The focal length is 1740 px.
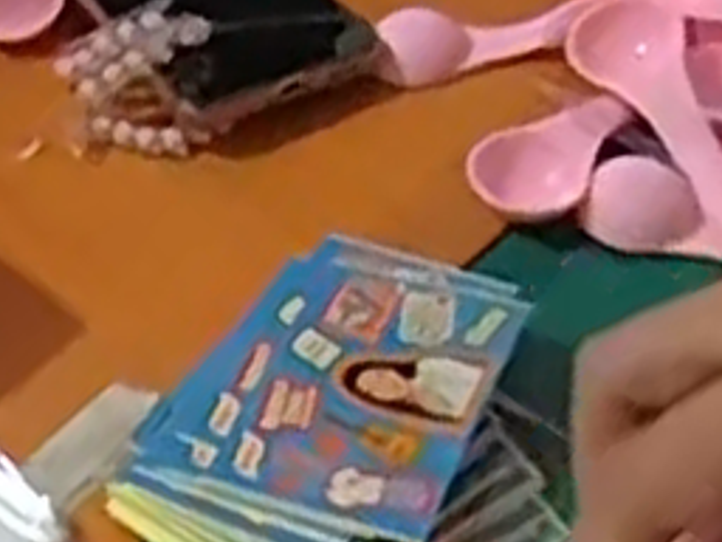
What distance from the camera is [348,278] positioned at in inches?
19.82

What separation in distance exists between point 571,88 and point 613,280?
73 mm

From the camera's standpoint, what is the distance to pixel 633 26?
57.6cm

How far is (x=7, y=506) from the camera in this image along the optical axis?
1.510 feet

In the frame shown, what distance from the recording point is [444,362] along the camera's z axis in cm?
47.4

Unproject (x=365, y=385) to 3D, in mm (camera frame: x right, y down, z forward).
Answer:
(1, 31, 473)

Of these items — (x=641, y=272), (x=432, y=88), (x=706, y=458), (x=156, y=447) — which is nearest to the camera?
(x=706, y=458)

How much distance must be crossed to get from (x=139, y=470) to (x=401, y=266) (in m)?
0.102

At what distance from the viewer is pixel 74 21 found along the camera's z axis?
0.625 m

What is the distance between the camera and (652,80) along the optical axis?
564 mm

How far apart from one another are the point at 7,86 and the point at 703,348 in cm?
37.1

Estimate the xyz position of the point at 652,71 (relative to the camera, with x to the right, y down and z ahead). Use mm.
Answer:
(93, -64, 566)

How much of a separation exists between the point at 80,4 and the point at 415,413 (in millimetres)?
240

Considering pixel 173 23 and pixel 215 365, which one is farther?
pixel 173 23

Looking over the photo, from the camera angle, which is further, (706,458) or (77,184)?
(77,184)

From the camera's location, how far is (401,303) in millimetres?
494

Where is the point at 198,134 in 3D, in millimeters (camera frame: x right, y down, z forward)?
(-54, -46, 578)

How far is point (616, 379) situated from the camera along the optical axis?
29.7 cm

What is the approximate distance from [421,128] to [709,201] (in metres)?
0.097

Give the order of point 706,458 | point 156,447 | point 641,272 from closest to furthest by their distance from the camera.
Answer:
1. point 706,458
2. point 156,447
3. point 641,272

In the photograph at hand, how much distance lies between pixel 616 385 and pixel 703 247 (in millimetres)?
246

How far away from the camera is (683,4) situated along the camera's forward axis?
1.906 feet

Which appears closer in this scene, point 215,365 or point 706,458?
point 706,458
